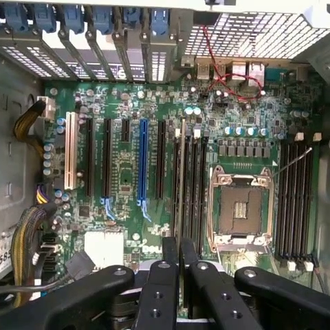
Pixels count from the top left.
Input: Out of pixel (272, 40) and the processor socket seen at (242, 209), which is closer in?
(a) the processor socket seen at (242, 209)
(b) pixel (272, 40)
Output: b
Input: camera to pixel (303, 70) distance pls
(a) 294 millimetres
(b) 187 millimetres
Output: a
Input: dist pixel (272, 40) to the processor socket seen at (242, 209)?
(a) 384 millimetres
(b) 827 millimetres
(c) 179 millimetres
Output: c
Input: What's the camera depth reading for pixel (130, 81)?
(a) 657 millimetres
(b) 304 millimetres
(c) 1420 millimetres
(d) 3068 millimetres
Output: b
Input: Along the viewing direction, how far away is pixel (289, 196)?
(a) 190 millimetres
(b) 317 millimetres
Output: b
